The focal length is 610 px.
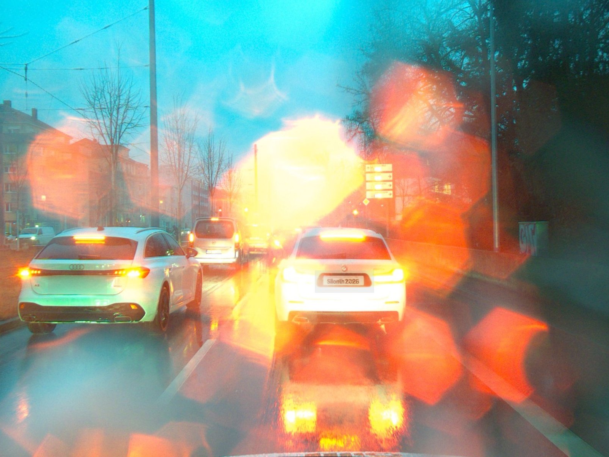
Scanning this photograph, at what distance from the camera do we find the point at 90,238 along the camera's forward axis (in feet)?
26.5

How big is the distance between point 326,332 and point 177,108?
2323 cm

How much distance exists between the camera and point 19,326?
7601 mm

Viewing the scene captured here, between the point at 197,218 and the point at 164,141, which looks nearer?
the point at 197,218

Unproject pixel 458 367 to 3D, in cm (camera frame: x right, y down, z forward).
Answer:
(185, 160, 738)

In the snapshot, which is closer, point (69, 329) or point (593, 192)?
point (69, 329)

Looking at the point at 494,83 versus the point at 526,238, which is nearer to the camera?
the point at 526,238

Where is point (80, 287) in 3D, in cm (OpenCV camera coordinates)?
(-275, 69, 765)

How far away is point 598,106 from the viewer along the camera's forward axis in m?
11.7

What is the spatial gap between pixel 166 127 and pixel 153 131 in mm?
5350

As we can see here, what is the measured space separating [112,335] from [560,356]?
316 inches

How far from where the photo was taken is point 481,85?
65.7 ft

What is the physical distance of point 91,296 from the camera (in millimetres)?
7656

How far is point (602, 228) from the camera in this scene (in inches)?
476

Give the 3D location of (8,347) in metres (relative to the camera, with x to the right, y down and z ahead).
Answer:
(-3.63, 1.38, 7.65)

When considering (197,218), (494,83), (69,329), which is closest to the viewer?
(69,329)

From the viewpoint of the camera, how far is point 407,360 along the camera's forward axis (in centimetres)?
768

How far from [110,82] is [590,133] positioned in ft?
45.3

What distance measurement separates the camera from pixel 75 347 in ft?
24.7

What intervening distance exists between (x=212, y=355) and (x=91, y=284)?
68.6 inches

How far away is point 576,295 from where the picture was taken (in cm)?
1067

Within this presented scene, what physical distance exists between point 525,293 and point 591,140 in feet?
11.3

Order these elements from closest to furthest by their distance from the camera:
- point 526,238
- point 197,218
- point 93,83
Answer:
point 526,238 < point 93,83 < point 197,218
